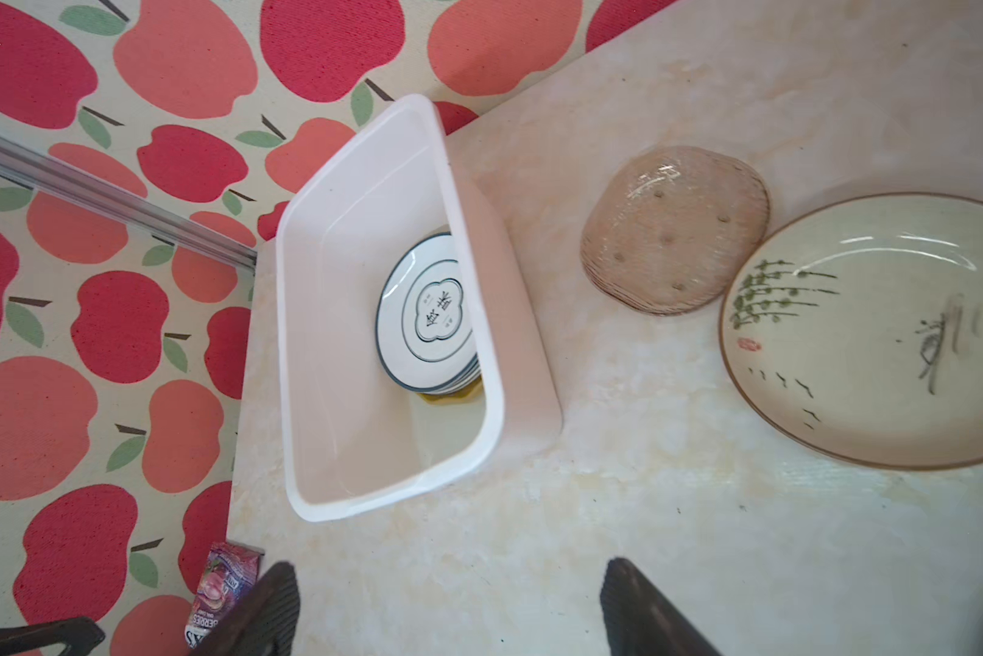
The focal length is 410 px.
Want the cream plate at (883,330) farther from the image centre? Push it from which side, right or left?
left
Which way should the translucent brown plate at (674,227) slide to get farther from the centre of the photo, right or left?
right
